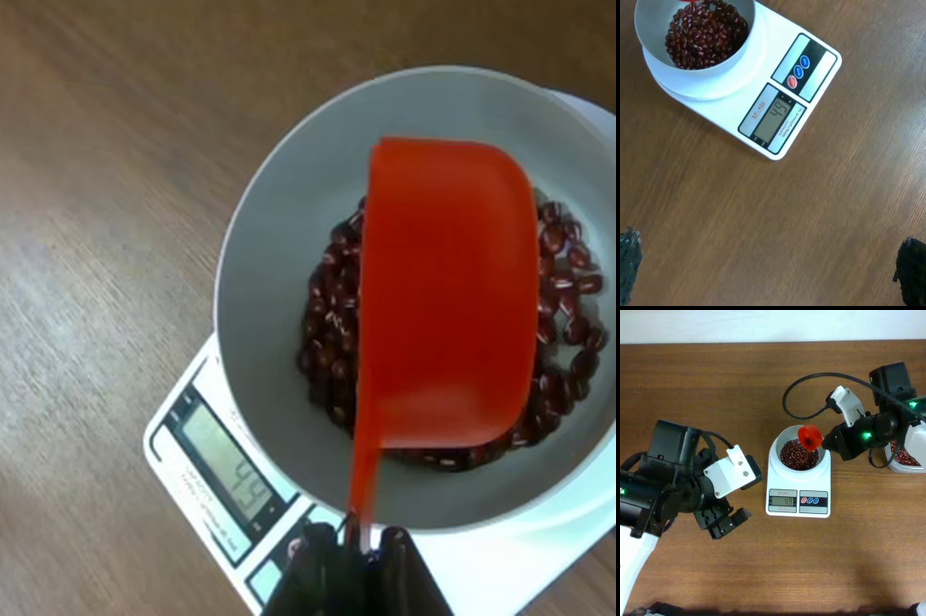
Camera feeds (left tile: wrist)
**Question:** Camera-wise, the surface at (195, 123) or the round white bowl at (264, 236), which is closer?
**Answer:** the round white bowl at (264, 236)

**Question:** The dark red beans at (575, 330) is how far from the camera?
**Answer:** 186 mm

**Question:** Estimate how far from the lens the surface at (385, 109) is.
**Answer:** 187 mm

